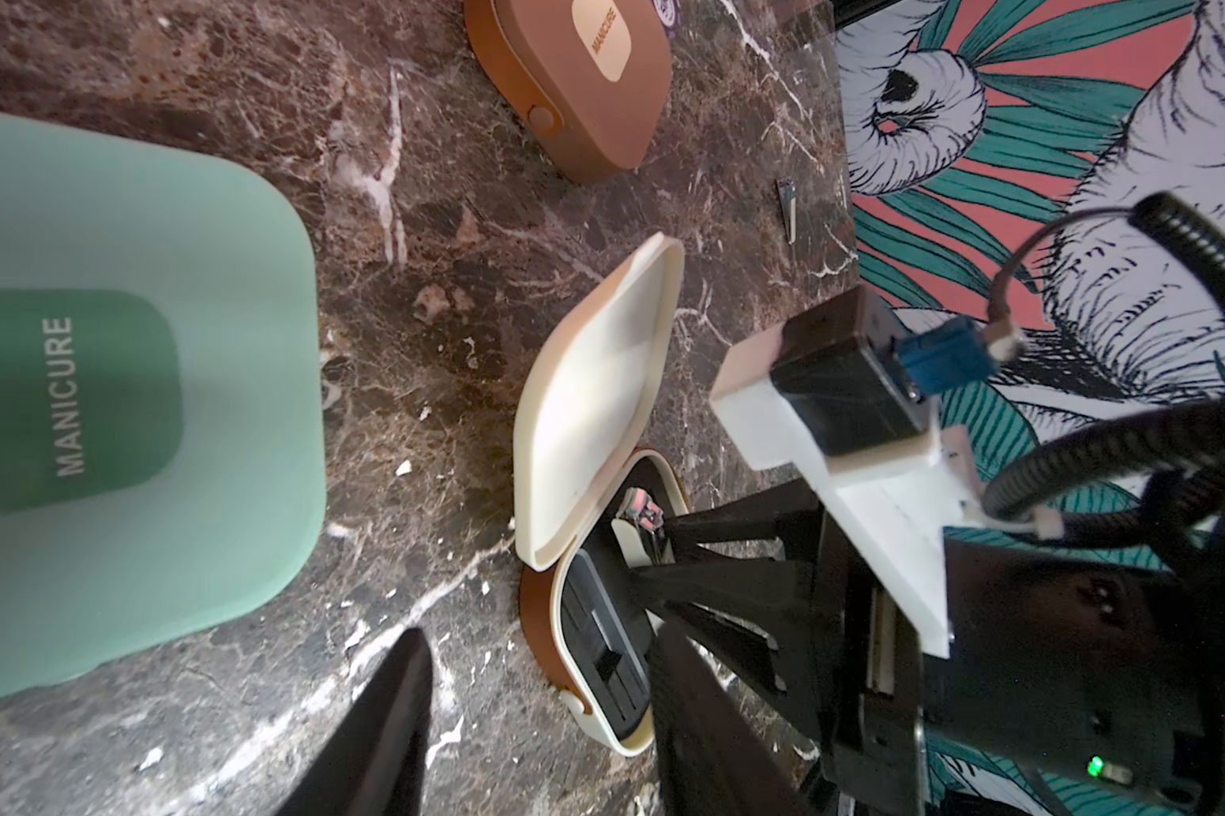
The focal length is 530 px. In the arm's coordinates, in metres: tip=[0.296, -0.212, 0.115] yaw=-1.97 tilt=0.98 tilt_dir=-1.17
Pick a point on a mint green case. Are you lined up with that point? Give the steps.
Mint green case: pixel (58, 426)
Spot straight below the gripper: (304, 569)
Offset right in the image ≈ -0.063 m
Offset up in the image ≈ 0.039 m
Image right, in the arm's axes = (cos(yaw), sin(yaw)) = (cos(-1.97), sin(-1.97)) = (-0.389, -0.921)
Image up, in the arm's axes = (-sin(yaw), cos(yaw)) = (0.921, -0.389)
Move = offset right · image right + offset up · image up = -0.063 · (-0.389, -0.921) + 0.039 · (0.921, -0.389) = (0.060, 0.043) m
Goal = tip + move = (0.296, -0.212) + (0.060, 0.043) = (0.356, -0.169) m
Length of the move = √(0.060² + 0.043²) = 0.074 m
Lined up (within 0.02 m)? 0.074 ≥ 0.02, so no
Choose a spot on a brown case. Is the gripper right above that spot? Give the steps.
Brown case: pixel (563, 24)
Spot straight below the gripper: (304, 569)
Offset right in the image ≈ 0.084 m
Offset up in the image ≈ 0.206 m
Image right, in the arm's axes = (cos(yaw), sin(yaw)) = (cos(-1.97), sin(-1.97)) = (-0.389, -0.921)
Image up, in the arm's axes = (-sin(yaw), cos(yaw)) = (0.921, -0.389)
Move = offset right · image right + offset up · image up = 0.084 · (-0.389, -0.921) + 0.206 · (0.921, -0.389) = (0.157, -0.157) m
Goal = tip + move = (0.296, -0.212) + (0.157, -0.157) = (0.453, -0.369) m
Length of the move = √(0.157² + (-0.157)²) = 0.222 m
Lined up (within 0.02 m)? 0.222 ≥ 0.02, so no
